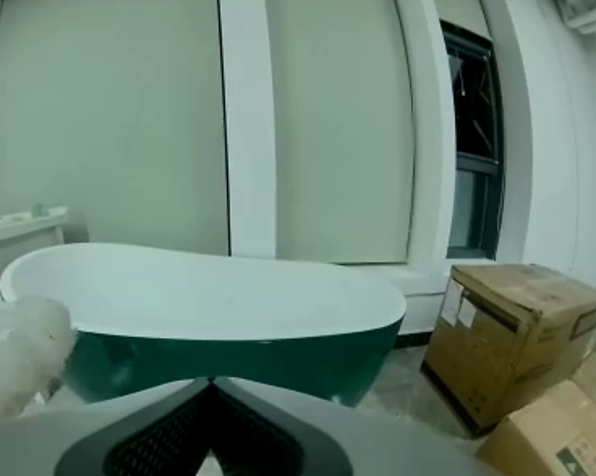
the spot at pixel (x=187, y=242) depth (from camera) - 1121 mm
distance camera to the spot at pixel (x=374, y=400) - 931 mm
distance between the spot at pixel (x=34, y=284) and the spot at pixel (x=46, y=102) - 1112 mm
